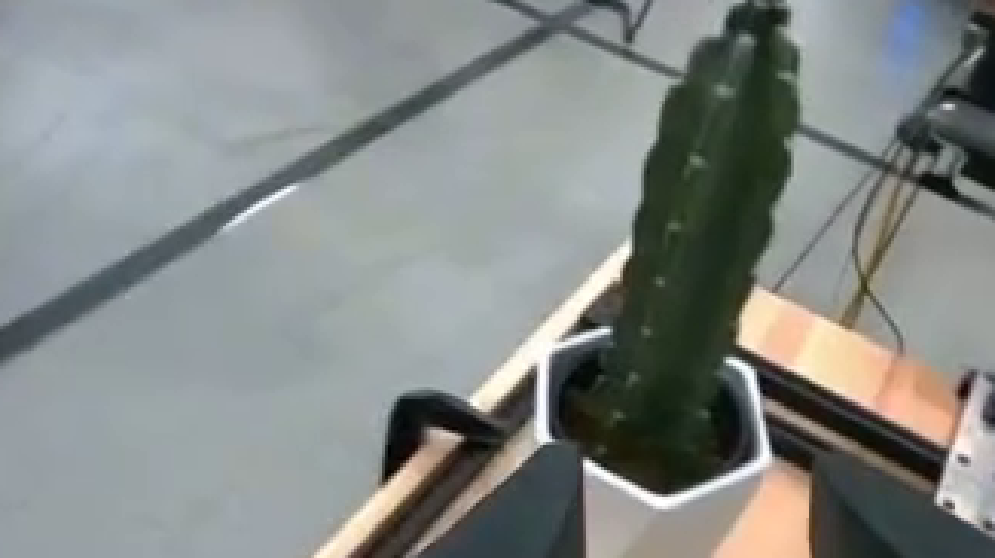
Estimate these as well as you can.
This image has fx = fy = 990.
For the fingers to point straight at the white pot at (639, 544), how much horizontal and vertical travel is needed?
left: 0.2cm and down: 24.0cm
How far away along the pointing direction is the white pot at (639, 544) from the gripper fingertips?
36.3cm
